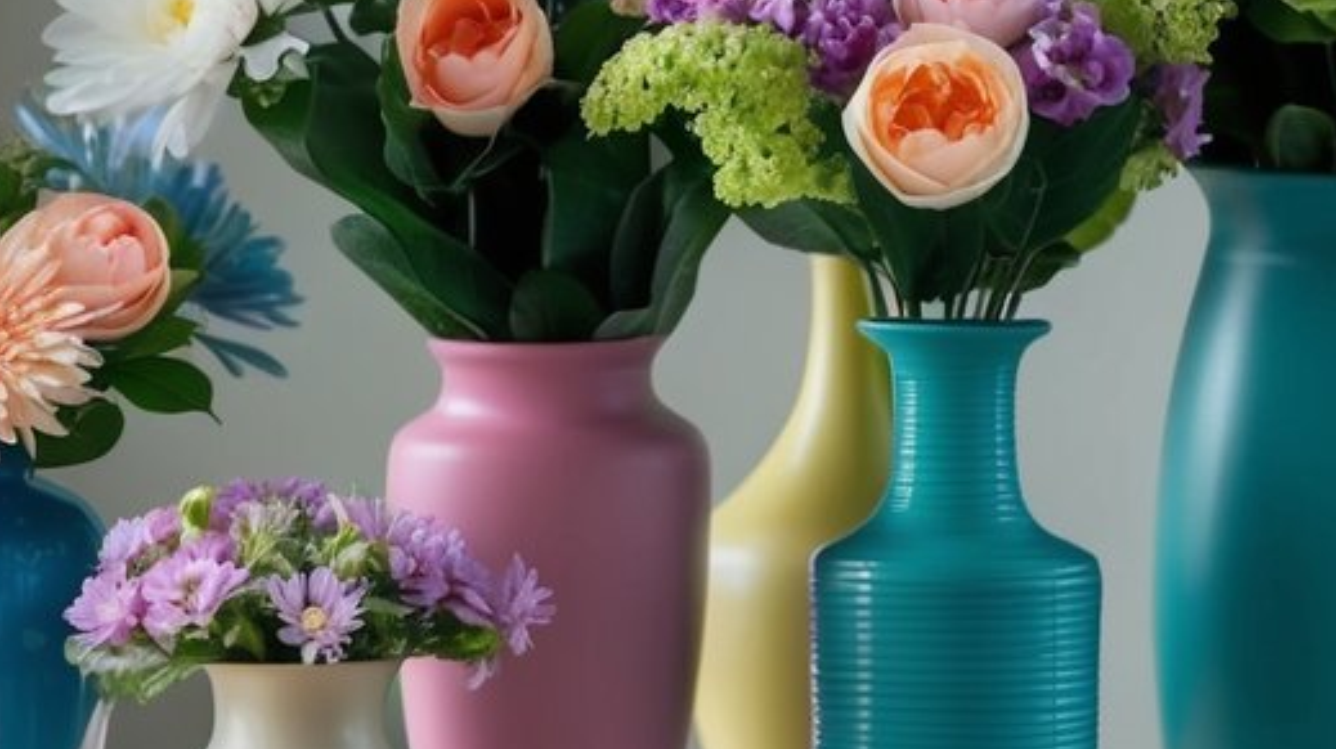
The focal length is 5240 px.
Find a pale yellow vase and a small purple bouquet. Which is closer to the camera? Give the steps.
Pale yellow vase: at (773, 593), depth ≈ 211.8 cm
Small purple bouquet: at (289, 590), depth ≈ 192.3 cm
Depths: 192.3 < 211.8
Closer: small purple bouquet
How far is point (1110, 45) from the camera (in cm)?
190.3
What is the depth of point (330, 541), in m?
1.947
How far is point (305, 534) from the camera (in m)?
1.953
